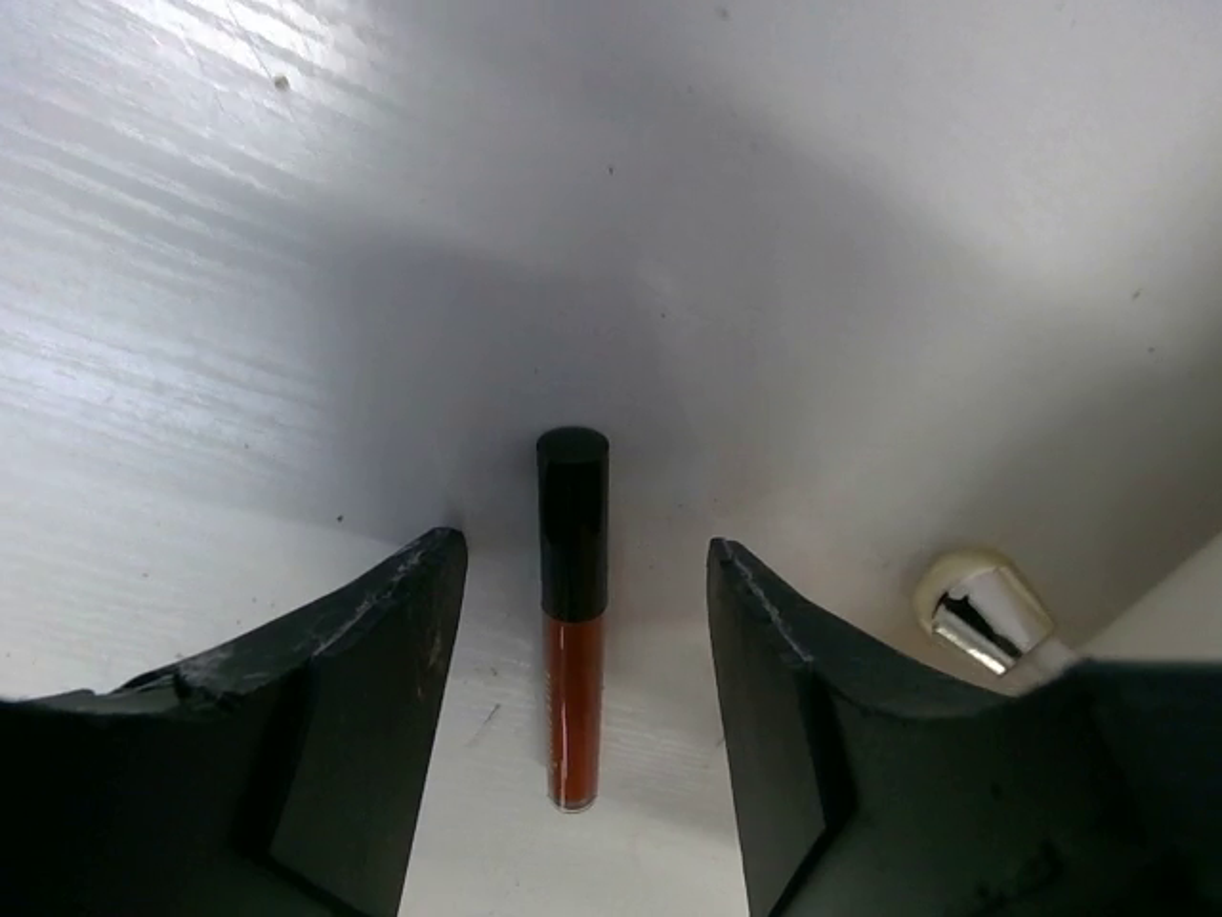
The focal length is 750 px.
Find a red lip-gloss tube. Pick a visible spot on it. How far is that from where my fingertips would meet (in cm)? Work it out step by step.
Where the fingertips would meet: pixel (580, 549), depth ≈ 14.9 cm
Red lip-gloss tube: pixel (569, 449), depth ≈ 13.6 cm
Forward = object depth - fingertip depth = 13.6 - 14.9 = -1.3 cm
Right of the fingertips ≈ -0.1 cm
Down from the fingertips ≈ -1.9 cm
Total distance = sqrt(forward^2 + right^2 + down^2) = sqrt((-1.3)^2 + (-0.1)^2 + (-1.9)^2) = 2.3 cm
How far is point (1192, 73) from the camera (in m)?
0.13
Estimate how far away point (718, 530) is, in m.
0.16
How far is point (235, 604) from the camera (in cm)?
14.9
